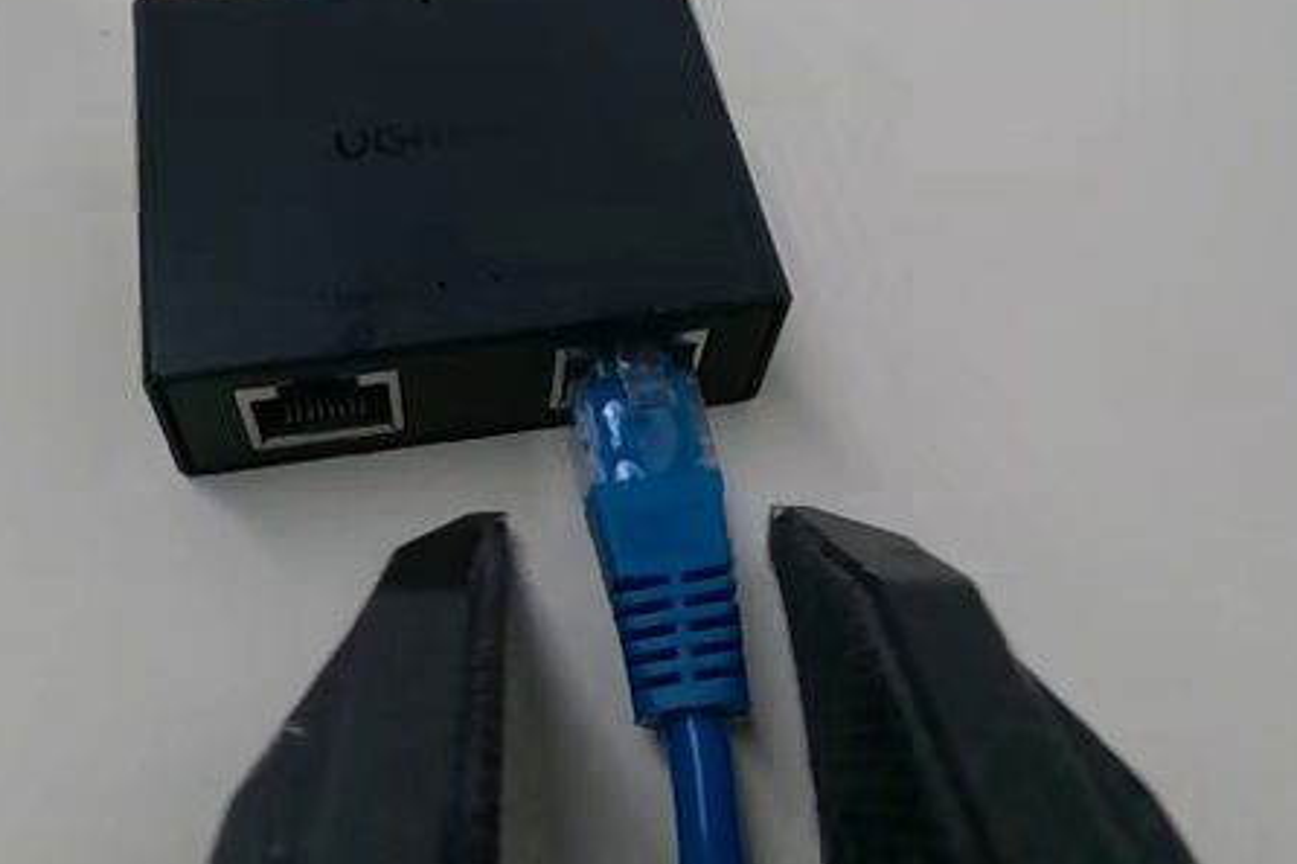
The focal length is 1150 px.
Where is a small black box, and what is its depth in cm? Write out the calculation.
Pixel: (428, 184)
Endpoints: (142, 238), (742, 163)
Size in the image = √((742 − 142)² + (238 − 163)²) = 605 px
Actual size ≈ 5.7 cm
Distance = focal length × actual size ÷ size in the image = 1150 × 5.7 ÷ 605 = 10.8 cm
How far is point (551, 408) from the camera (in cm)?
11.4
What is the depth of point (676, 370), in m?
0.109
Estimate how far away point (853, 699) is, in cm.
7.6
